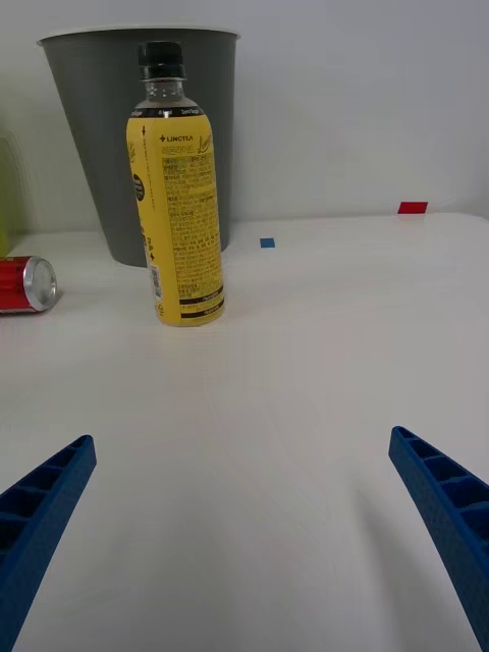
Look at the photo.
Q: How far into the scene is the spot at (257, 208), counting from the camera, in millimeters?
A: I'd estimate 613 millimeters.
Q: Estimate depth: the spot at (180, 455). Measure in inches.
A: I'd say 9.0 inches.
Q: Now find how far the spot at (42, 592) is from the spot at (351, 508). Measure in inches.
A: About 5.6 inches, straight-line.
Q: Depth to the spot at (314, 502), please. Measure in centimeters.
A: Around 19.9 centimeters.
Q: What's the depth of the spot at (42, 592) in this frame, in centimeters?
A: The camera is 16.7 centimeters from the spot at (42, 592).
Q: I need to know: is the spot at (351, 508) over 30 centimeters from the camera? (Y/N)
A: N
